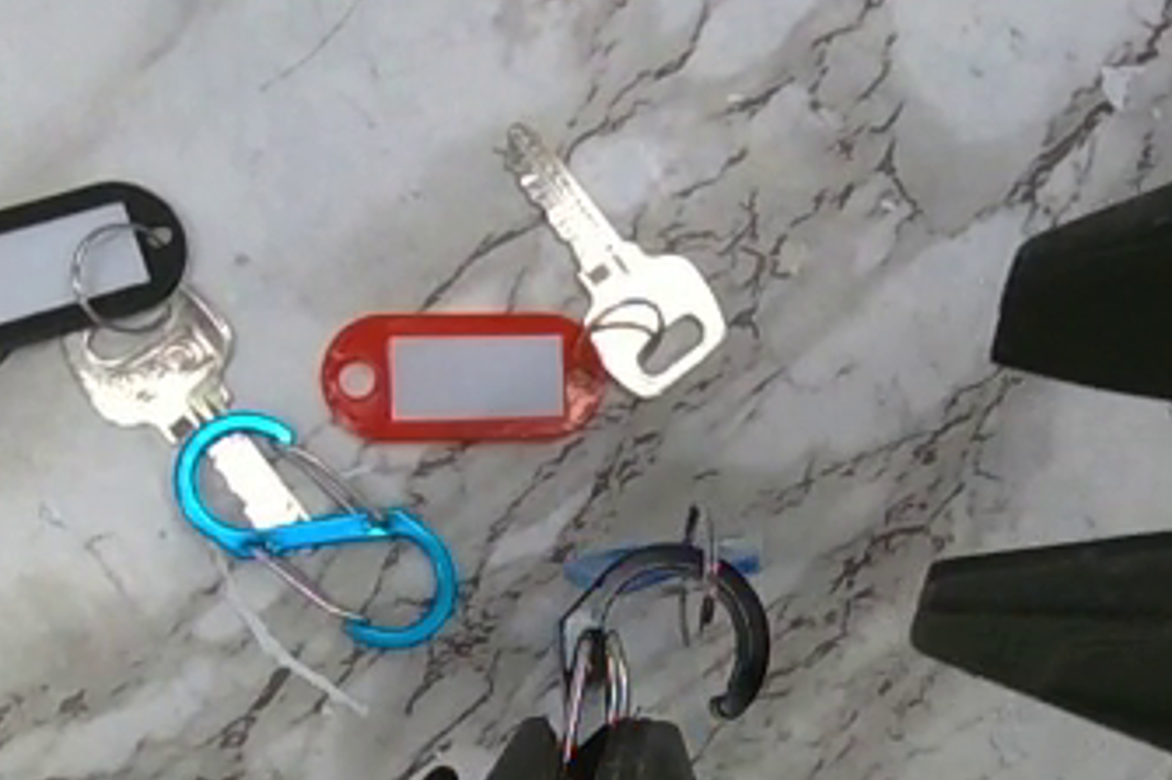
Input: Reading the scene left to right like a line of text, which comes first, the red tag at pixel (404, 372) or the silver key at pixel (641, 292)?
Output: The red tag.
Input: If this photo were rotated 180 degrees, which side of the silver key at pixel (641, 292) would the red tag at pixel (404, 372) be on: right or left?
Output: Right.
